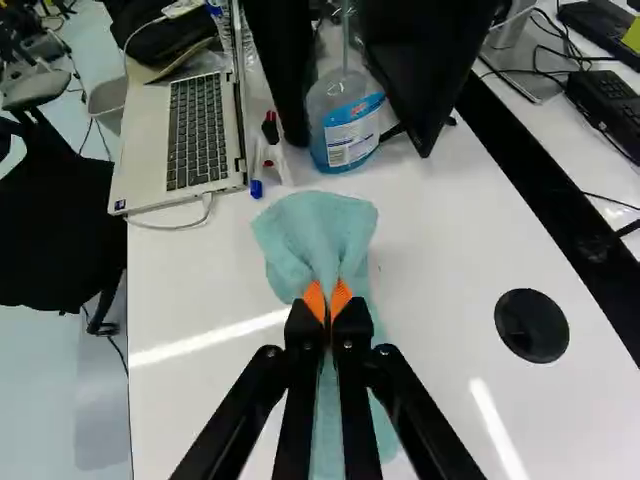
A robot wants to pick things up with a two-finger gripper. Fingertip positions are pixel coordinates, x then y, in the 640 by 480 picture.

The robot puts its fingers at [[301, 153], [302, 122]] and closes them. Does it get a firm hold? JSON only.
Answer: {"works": false, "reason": "misses"}

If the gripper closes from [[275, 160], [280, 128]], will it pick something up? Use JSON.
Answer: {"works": true}

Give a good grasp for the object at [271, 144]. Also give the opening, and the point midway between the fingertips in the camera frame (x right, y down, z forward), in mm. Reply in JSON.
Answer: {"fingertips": [[260, 150], [288, 137]], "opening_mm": 41, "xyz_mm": [-70, -137, 309]}

